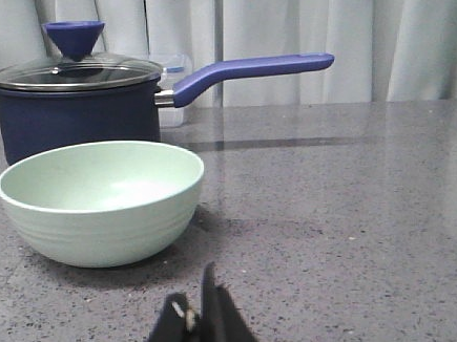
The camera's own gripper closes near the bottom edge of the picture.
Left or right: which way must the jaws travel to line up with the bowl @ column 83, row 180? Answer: Left.
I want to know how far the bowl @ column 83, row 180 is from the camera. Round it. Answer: About 16 in.
